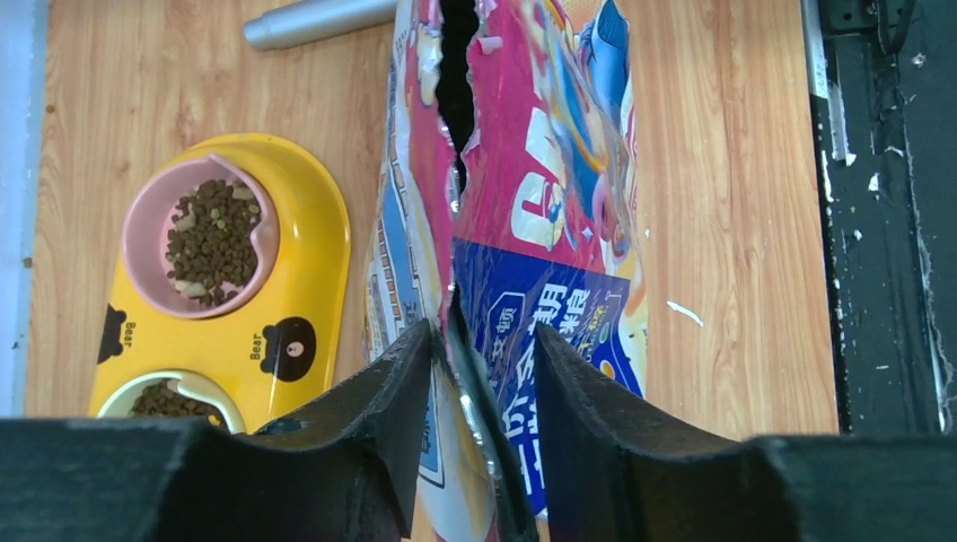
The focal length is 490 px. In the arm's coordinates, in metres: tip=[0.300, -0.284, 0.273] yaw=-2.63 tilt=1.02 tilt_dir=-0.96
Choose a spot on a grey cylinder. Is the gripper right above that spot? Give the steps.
Grey cylinder: at (287, 34)
Spot straight below the gripper: (482, 332)
Gap right in the picture ≈ -0.213 m
Gap up in the picture ≈ 0.260 m
Picture right, in the arm's axes = (cos(yaw), sin(yaw)) = (cos(-2.63), sin(-2.63)) = (-0.872, -0.490)
Picture up, in the arm's axes = (-sin(yaw), cos(yaw)) = (0.490, -0.872)
Move = gap right * picture right + gap up * picture up = -0.213 * (-0.872, -0.490) + 0.260 * (0.490, -0.872) = (0.313, -0.122) m
Goal = tip + move = (0.300, -0.284) + (0.313, -0.122) = (0.613, -0.406) m
Length of the move = sqrt(0.313^2 + (-0.122)^2) = 0.336 m
Lined up (within 0.02 m)? 0.336 >= 0.02, so no
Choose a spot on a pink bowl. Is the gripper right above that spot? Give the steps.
Pink bowl: at (148, 223)
Spot straight below the gripper: (482, 332)
Gap right in the picture ≈ -0.315 m
Gap up in the picture ≈ 0.086 m
Picture right, in the arm's axes = (cos(yaw), sin(yaw)) = (cos(-2.63), sin(-2.63)) = (-0.872, -0.490)
Picture up, in the arm's axes = (-sin(yaw), cos(yaw)) = (0.490, -0.872)
Move = gap right * picture right + gap up * picture up = -0.315 * (-0.872, -0.490) + 0.086 * (0.490, -0.872) = (0.317, 0.079) m
Goal = tip + move = (0.300, -0.284) + (0.317, 0.079) = (0.617, -0.205) m
Length of the move = sqrt(0.317^2 + 0.079^2) = 0.327 m
Lined up (within 0.02 m)? 0.327 >= 0.02, so no
